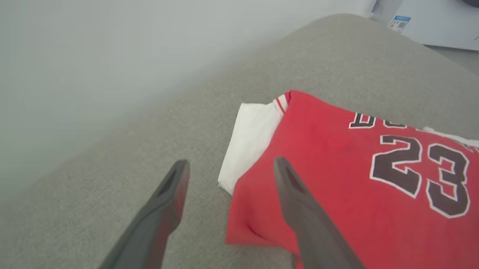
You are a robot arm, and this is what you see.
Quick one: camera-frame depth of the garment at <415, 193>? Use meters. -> 0.183 meters
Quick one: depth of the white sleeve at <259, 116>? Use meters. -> 0.279 meters
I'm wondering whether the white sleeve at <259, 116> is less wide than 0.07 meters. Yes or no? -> yes
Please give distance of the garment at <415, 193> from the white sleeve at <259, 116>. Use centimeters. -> 18.2 centimeters
